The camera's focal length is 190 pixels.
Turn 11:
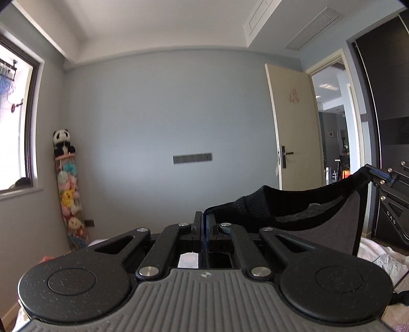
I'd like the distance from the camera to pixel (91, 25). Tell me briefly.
Estimated at 1.48 meters.

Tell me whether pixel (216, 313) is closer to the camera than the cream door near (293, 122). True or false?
True.

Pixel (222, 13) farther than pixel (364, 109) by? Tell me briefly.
Around 0.31 meters, I think.

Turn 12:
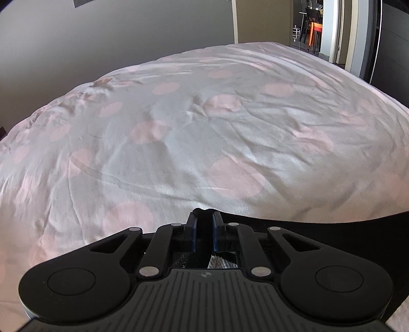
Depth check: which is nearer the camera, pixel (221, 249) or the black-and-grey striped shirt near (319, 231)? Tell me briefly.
The closer one is pixel (221, 249).

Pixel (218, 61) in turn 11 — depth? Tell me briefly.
The depth is 2.14 meters.

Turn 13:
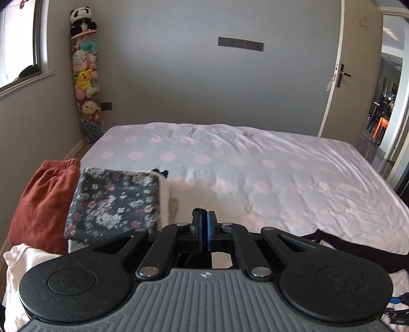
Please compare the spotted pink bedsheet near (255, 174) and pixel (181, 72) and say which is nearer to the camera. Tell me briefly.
It looks like the spotted pink bedsheet near (255, 174) is nearer.

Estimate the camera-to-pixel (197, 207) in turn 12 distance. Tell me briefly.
Around 0.22 meters.

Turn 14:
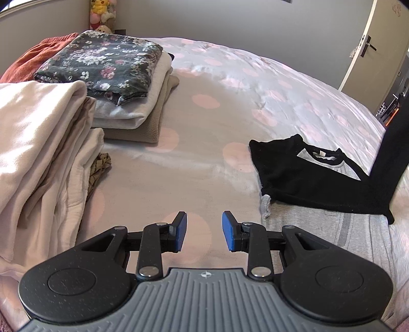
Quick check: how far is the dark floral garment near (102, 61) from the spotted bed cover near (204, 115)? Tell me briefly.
It comes to 0.24 meters.

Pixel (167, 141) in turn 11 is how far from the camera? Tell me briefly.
Its depth is about 2.09 meters.

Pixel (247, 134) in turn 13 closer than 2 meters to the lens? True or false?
True.

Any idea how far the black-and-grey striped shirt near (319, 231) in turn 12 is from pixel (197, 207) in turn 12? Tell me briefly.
roughly 0.14 meters

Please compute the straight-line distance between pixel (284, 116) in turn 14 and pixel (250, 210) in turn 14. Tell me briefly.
Estimated: 0.33 meters.

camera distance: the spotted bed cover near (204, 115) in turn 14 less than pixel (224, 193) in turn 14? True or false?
False.

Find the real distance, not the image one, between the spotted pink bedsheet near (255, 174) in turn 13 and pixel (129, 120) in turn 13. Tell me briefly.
Looks like 1.61 meters.

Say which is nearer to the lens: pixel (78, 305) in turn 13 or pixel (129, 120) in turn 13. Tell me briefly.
pixel (78, 305) in turn 13

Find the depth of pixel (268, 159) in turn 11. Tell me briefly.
Looks like 2.21 meters.

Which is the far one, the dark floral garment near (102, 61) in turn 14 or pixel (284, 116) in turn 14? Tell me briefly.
Pixel (284, 116) in turn 14 is more distant.

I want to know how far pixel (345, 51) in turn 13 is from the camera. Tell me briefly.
The depth is 1.21 meters.

